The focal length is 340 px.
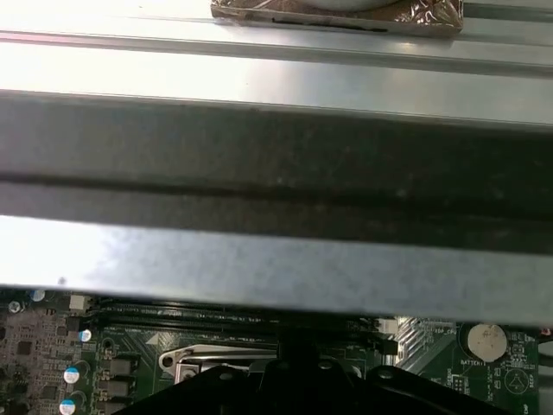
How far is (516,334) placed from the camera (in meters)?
0.176

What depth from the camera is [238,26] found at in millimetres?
221

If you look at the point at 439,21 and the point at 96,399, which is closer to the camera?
the point at 96,399

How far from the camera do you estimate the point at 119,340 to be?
17.5 cm

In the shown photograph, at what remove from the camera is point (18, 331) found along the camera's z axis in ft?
0.575

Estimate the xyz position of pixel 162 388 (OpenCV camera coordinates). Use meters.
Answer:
(-0.057, 0.090, 0.172)

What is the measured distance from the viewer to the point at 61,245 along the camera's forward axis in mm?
32

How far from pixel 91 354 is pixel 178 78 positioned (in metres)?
0.168

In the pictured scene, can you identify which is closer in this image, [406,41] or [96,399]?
[96,399]

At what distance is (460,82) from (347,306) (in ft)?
0.772

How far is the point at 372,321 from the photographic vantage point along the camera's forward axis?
167 mm

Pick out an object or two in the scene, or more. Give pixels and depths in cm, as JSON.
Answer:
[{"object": "case wall", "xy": [276, 173], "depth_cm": 3.0}]

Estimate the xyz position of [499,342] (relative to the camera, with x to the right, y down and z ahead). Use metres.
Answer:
(0.113, 0.066, 0.170)

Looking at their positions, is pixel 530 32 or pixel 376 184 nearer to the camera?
pixel 376 184

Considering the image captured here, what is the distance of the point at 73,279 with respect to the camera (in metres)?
0.032

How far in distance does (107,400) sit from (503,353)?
199mm

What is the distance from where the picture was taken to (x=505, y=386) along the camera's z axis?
0.173 m

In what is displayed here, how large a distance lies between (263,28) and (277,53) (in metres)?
0.019
